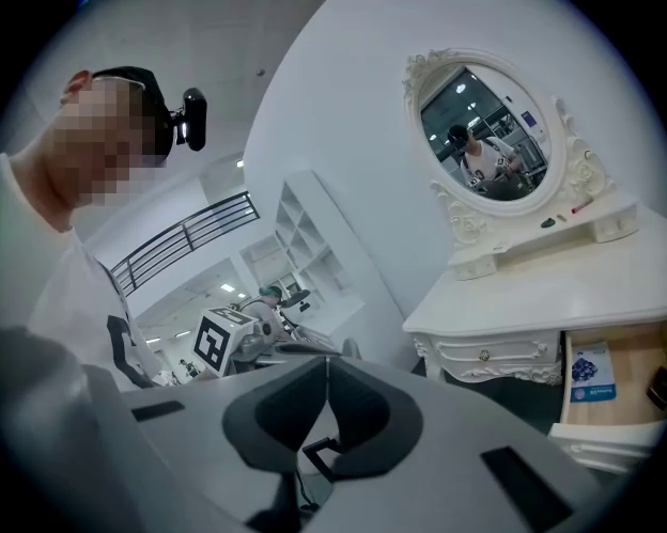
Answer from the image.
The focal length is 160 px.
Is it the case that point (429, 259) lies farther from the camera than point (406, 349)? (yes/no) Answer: No
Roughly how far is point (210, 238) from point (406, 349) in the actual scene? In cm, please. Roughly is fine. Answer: I'd say 393 cm.
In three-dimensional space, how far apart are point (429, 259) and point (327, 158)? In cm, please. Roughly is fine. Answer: Somewhere around 98 cm.
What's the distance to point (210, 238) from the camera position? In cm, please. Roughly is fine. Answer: Somewhere near 295 cm.
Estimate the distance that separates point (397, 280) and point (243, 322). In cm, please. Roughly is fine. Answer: Around 111 cm.
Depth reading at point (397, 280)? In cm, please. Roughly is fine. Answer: I'd say 113 cm.
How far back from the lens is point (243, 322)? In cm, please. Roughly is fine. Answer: 19 cm, roughly.
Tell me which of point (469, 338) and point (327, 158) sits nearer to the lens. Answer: Point (469, 338).
